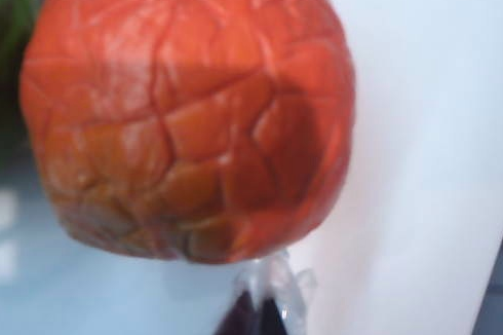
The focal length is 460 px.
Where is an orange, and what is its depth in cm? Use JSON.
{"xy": [187, 88], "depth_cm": 7.3}
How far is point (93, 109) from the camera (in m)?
0.07
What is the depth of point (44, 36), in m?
0.08
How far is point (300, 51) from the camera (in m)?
0.08
